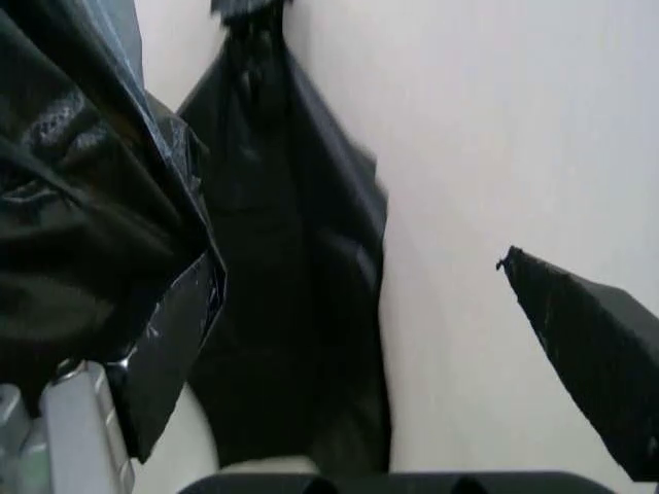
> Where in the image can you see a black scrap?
(591, 350)
